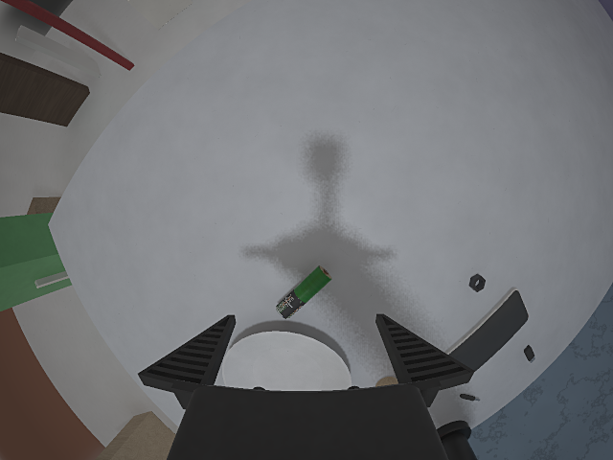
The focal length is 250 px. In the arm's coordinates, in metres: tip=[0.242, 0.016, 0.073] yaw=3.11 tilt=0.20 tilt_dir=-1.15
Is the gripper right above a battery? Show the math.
Battery: pixel (304, 292)
Spot straight below the gripper: (315, 265)
Error right in the image ~ -0.012 m
Error up in the image ~ -0.026 m
Image right, in the arm's axes = (cos(yaw), sin(yaw)) = (cos(3.11), sin(3.11)) = (-1.000, 0.032)
Image up, in the arm's axes = (-sin(yaw), cos(yaw)) = (-0.032, -1.000)
Move = error right * image right + error up * image up = -0.012 * (-1.000, 0.032) + (-0.026) * (-0.032, -1.000) = (0.013, 0.026) m
New position = tip + move = (0.242, 0.016) + (0.013, 0.026) = (0.255, 0.042) m
Length of the move = sqrt(0.013**2 + 0.026**2) = 0.029 m
Lined up (within 0.02 m)? 0.029 >= 0.02, so no
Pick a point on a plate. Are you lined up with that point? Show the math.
Plate: pixel (284, 364)
Spot straight below the gripper: (315, 265)
Error right in the image ~ -0.039 m
Error up in the image ~ -0.137 m
Image right, in the arm's axes = (cos(yaw), sin(yaw)) = (cos(3.11), sin(3.11)) = (-1.000, 0.032)
Image up, in the arm's axes = (-sin(yaw), cos(yaw)) = (-0.032, -1.000)
Move = error right * image right + error up * image up = -0.039 * (-1.000, 0.032) + (-0.137) * (-0.032, -1.000) = (0.043, 0.136) m
New position = tip + move = (0.242, 0.016) + (0.043, 0.136) = (0.285, 0.152) m
Length of the move = sqrt(0.043**2 + 0.136**2) = 0.143 m
Lined up (within 0.02 m)? 0.143 >= 0.02, so no
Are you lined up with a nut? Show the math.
Nut: pixel (479, 285)
Spot straight below the gripper: (315, 265)
Error right in the image ~ 0.212 m
Error up in the image ~ -0.029 m
Image right, in the arm's axes = (cos(yaw), sin(yaw)) = (cos(3.11), sin(3.11)) = (-1.000, 0.032)
Image up, in the arm's axes = (-sin(yaw), cos(yaw)) = (-0.032, -1.000)
Move = error right * image right + error up * image up = 0.212 * (-1.000, 0.032) + (-0.029) * (-0.032, -1.000) = (-0.211, 0.036) m
New position = tip + move = (0.242, 0.016) + (-0.211, 0.036) = (0.031, 0.052) m
Length of the move = sqrt((-0.211)**2 + 0.036**2) = 0.214 m
Lined up (within 0.02 m)? 0.214 >= 0.02, so no
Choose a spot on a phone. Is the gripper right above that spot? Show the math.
Phone: pixel (491, 332)
Spot straight below the gripper: (315, 265)
Error right in the image ~ 0.251 m
Error up in the image ~ -0.102 m
Image right, in the arm's axes = (cos(yaw), sin(yaw)) = (cos(3.11), sin(3.11)) = (-1.000, 0.032)
Image up, in the arm's axes = (-sin(yaw), cos(yaw)) = (-0.032, -1.000)
Move = error right * image right + error up * image up = 0.251 * (-1.000, 0.032) + (-0.102) * (-0.032, -1.000) = (-0.248, 0.110) m
New position = tip + move = (0.242, 0.016) + (-0.248, 0.110) = (-0.006, 0.126) m
Length of the move = sqrt((-0.248)**2 + 0.110**2) = 0.271 m
Lined up (within 0.02 m)? 0.271 >= 0.02, so no
